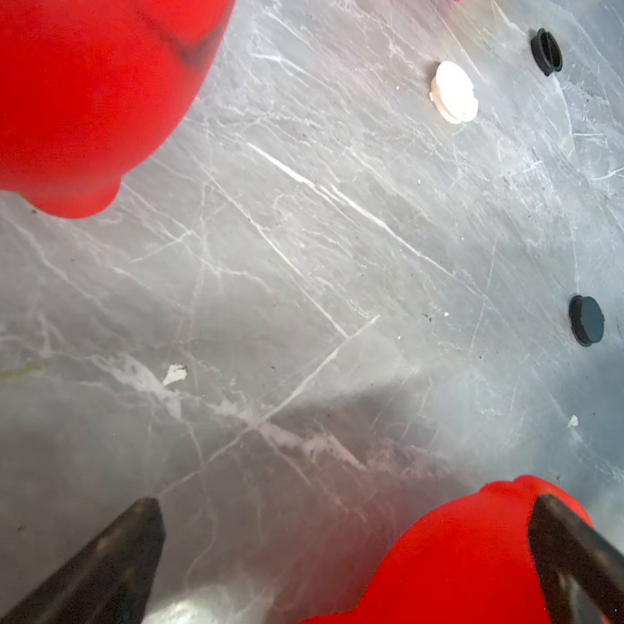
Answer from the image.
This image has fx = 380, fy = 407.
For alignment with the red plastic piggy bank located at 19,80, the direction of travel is left.
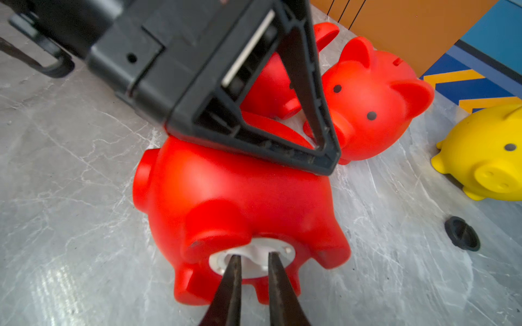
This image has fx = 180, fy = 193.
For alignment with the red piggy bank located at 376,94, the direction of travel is right.
